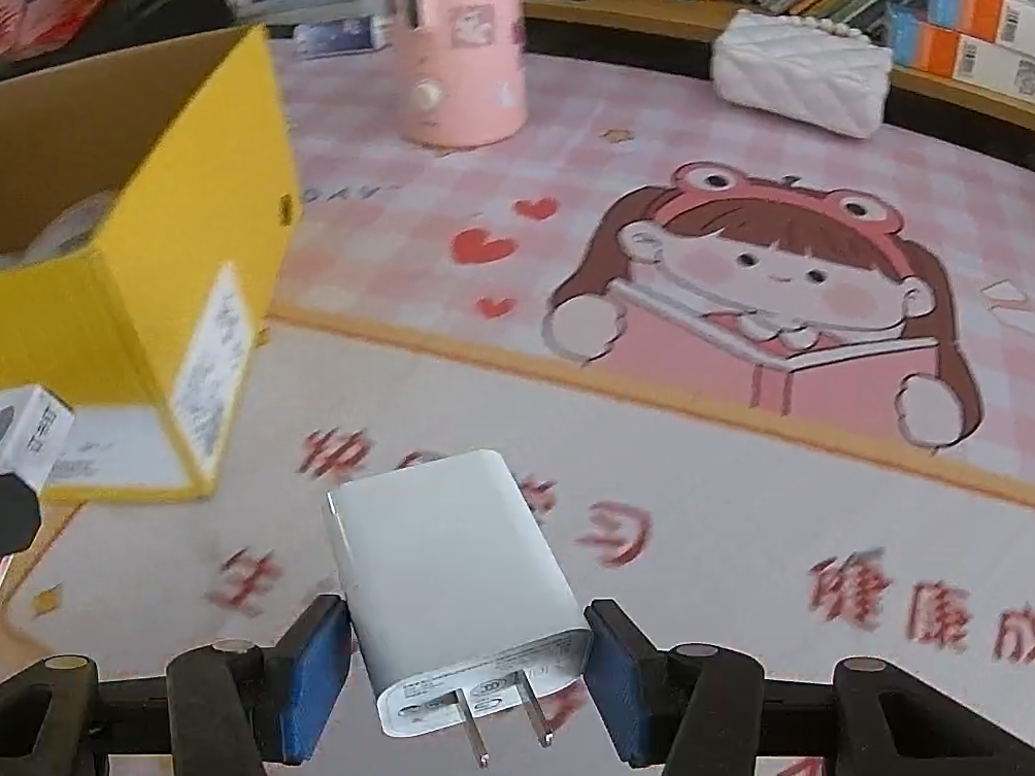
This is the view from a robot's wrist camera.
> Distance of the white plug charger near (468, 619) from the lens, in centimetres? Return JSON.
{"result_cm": 13.1}
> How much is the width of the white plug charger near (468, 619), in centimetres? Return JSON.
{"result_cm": 3.8}
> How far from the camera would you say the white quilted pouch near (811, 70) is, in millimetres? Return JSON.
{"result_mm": 435}
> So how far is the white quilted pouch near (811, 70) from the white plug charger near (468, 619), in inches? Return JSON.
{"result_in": 18.5}
